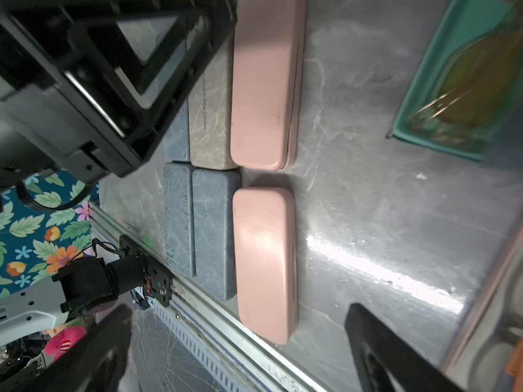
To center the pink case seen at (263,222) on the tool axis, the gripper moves 3 centimetres to the right and 4 centimetres down.
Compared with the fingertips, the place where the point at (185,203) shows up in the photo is higher.
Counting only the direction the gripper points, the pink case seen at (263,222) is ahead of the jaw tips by 13 centimetres.
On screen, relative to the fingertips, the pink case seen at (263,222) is higher.
